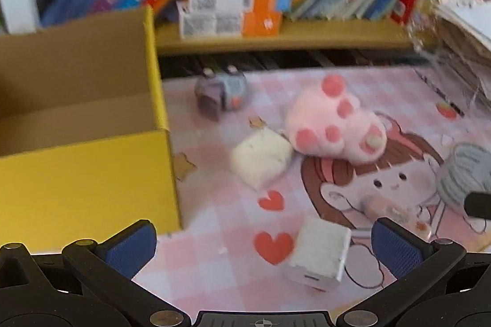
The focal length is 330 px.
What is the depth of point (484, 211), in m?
0.187
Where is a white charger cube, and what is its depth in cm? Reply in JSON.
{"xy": [316, 261], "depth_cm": 24.3}
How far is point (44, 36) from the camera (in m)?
0.300
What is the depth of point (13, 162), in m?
0.163
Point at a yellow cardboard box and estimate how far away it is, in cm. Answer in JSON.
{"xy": [16, 137], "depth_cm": 32.3}
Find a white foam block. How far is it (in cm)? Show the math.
Position in the image: (260, 158)
Endpoints: (239, 177), (284, 138)
Span in pixels = √((284 − 239)² + (177 − 138)²) = 60 px
True span ≈ 5.9 cm
Depth = focal length × true span / span in pixels = 330 × 5.9 / 60 = 32.5 cm
